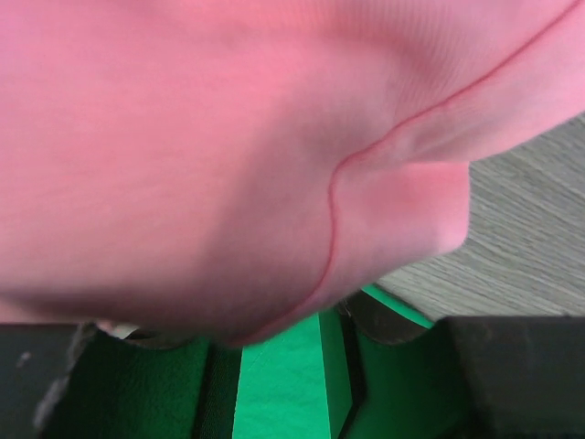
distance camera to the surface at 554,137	5.6 in
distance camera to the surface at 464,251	6.4 in
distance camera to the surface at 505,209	6.1 in
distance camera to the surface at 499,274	6.7 in
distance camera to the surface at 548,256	6.6 in
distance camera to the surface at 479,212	6.1 in
